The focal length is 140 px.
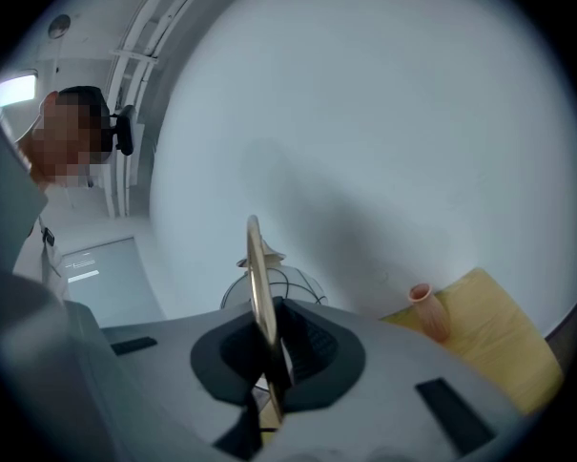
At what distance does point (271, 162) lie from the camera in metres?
0.429

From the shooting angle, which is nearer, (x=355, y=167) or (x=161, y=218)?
(x=355, y=167)

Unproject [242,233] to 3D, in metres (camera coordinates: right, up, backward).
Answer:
(-0.181, -0.010, -0.553)

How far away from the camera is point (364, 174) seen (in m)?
0.315

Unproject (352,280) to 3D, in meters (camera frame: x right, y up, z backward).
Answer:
(0.178, -0.137, -0.374)

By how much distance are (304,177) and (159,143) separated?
5.268 ft

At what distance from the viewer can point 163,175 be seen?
38.26 inches

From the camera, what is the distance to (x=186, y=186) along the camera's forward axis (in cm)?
74.2

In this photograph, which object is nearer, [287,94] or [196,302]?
[287,94]

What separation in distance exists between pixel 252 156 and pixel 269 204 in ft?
0.615

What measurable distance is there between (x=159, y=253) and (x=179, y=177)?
1.448 metres

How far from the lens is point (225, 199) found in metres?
0.569

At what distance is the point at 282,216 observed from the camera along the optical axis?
17.62 inches

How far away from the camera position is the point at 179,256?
101.8 cm

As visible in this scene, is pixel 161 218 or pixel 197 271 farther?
pixel 161 218

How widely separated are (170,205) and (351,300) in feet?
4.419

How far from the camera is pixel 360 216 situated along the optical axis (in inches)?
13.33

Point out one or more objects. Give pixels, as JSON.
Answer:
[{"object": "stem", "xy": [256, 272]}]
